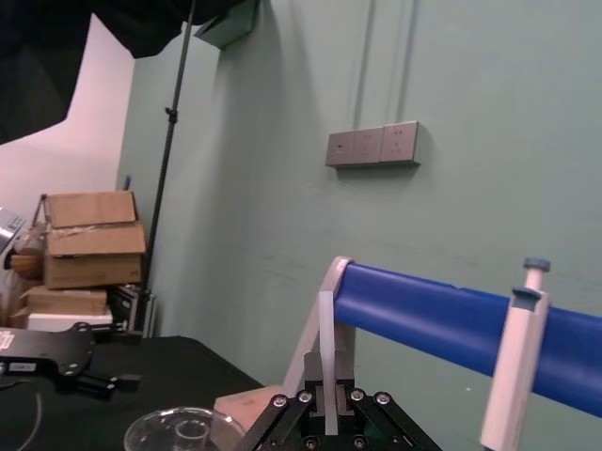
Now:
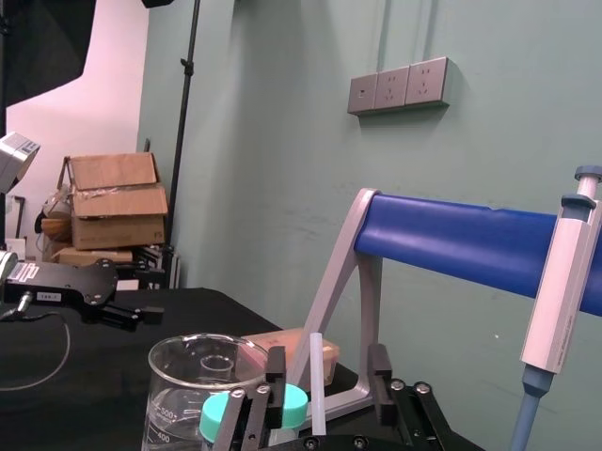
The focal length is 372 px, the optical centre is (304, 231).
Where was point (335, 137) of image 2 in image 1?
[313, 187]
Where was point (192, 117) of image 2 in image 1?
[174, 158]
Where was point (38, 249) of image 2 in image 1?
[5, 286]
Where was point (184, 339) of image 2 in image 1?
[161, 414]
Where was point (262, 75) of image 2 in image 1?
[245, 123]
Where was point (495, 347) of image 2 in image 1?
[467, 400]
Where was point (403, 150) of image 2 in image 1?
[378, 204]
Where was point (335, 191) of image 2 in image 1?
[313, 239]
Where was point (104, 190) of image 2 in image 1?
[81, 228]
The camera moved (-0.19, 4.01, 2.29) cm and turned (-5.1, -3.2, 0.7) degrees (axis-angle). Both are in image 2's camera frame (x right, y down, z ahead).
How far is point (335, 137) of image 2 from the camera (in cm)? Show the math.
In image 1: (313, 187)
Lens distortion: small
With the camera's turn undone = (313, 187) rotated by (5.1, 3.2, -0.7) degrees = (333, 153)
Disparity in y = 153 - 137 = 16 px
Pixels from centre = 153 - 231 = -78 px
Depth = (focal length × move down - pixels from centre × move ahead) / disparity = (372 × 4.01 - (-78) × 2.29) / 16 = (1491.72 - (-178.62)) / 16 = 1670.34 / 16 = 104.4 cm
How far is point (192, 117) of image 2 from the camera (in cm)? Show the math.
In image 1: (174, 158)
Lens distortion: small
With the camera's turn undone = (174, 158) rotated by (5.1, 3.2, -0.7) degrees = (193, 126)
Disparity in y = 126 - 117 = 9 px, too small to triangulate
Depth ≈ 182.1 cm
